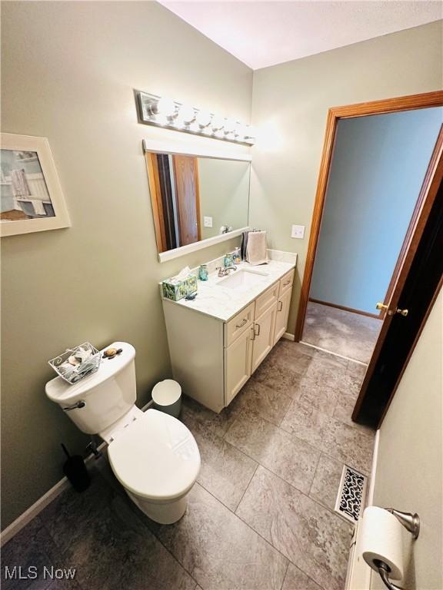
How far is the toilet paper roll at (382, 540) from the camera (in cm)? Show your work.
Opposite edges: (388, 511), (388, 580)
True size ≈ 18.4 cm
Size in the image = 580 − 511 = 69 px
Focal length ≈ 230 px
Depth = focal length × true size ÷ size in the image = 230 × 18.4 ÷ 69 = 61.3 cm
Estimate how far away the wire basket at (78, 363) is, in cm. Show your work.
Opposite edges: (57, 375), (98, 349)
True size ≈ 23.7 cm
Size in the image = √((98 − 57)² + (375 − 349)²) = 49 px
Depth = focal length × true size ÷ size in the image = 230 × 23.7 ÷ 49 = 111.2 cm
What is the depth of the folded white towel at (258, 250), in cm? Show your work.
Opposite edges: (255, 231), (257, 265)
True size ≈ 32.7 cm
Size in the image = √((257 − 255)² + (265 − 231)²) = 34 px
Depth = focal length × true size ÷ size in the image = 230 × 32.7 ÷ 34 = 221.2 cm
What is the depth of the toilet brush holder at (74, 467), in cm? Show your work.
Opposite edges: (63, 443), (80, 492)
True size ≈ 28.7 cm
Size in the image = √((80 − 63)² + (492 − 443)²) = 52 px
Depth = focal length × true size ÷ size in the image = 230 × 28.7 ÷ 52 = 126.9 cm
